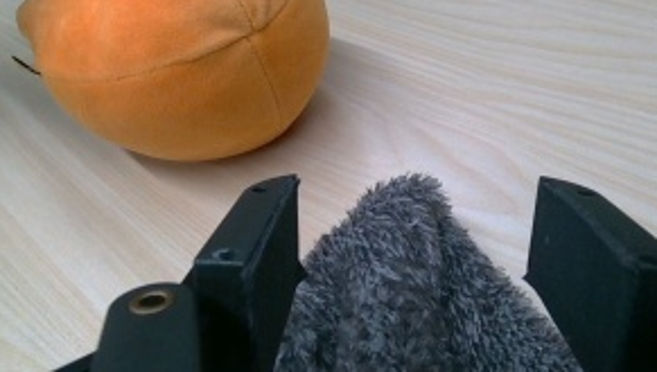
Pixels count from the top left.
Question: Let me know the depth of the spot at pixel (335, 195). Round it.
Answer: Roughly 22 centimetres.

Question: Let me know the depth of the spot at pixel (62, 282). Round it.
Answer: Roughly 22 centimetres.

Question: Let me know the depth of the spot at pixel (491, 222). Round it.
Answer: Roughly 19 centimetres.

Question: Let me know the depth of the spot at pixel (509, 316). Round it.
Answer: Roughly 13 centimetres.

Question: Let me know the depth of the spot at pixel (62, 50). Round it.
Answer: Roughly 20 centimetres.

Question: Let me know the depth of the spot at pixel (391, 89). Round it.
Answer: Roughly 26 centimetres.

